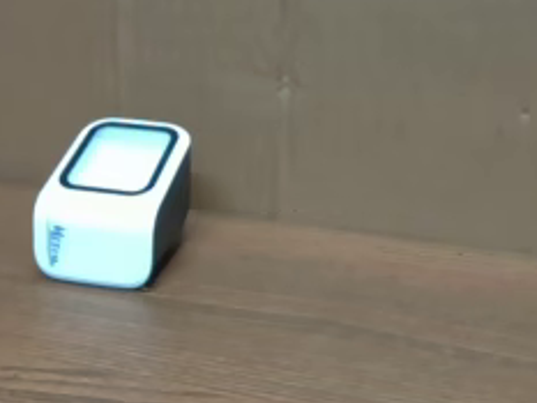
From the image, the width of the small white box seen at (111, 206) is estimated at 10.8cm.
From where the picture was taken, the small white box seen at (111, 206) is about 51.8cm away.
